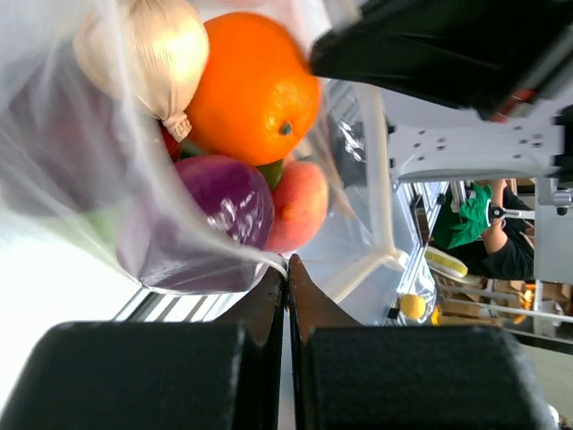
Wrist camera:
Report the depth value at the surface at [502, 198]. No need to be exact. 142 centimetres
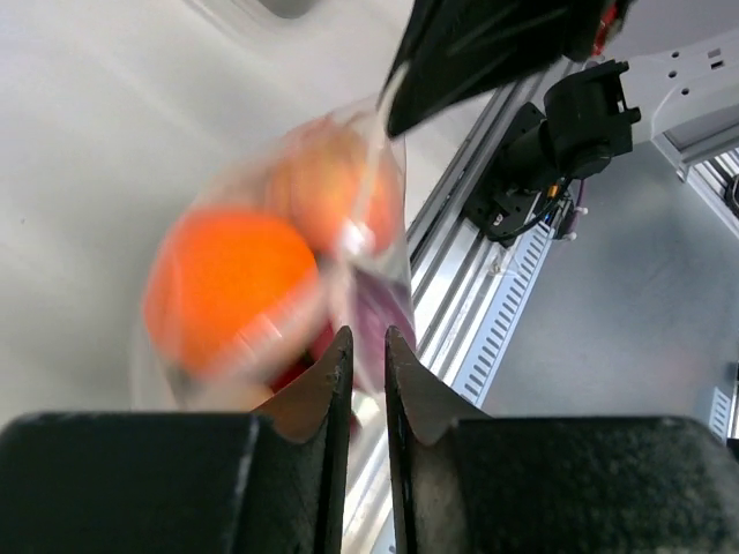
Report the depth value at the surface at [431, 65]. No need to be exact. 17 centimetres
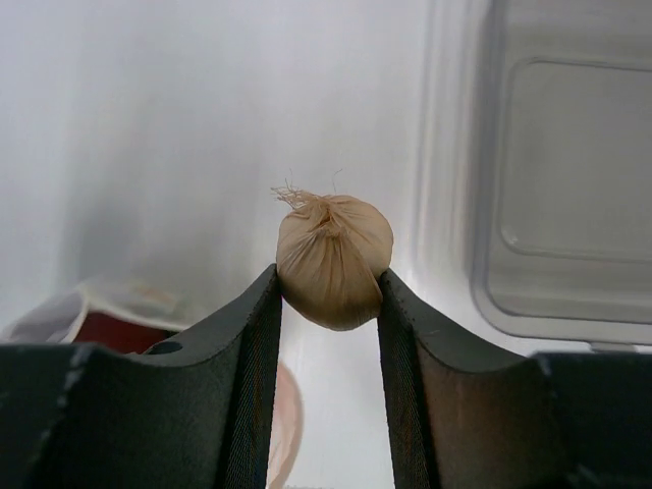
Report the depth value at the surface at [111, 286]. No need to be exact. 35 centimetres
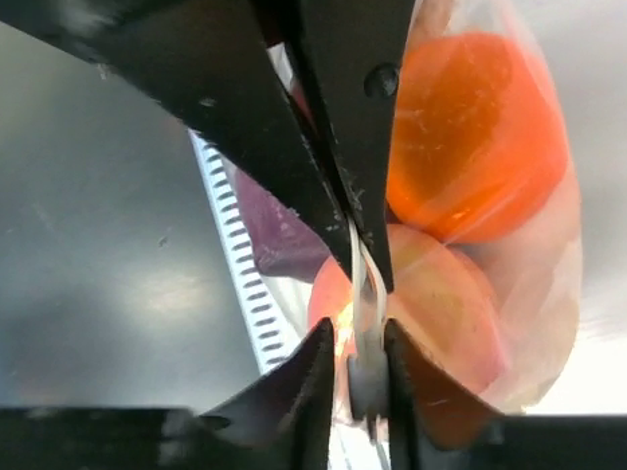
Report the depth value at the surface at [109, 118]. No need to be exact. 50 centimetres
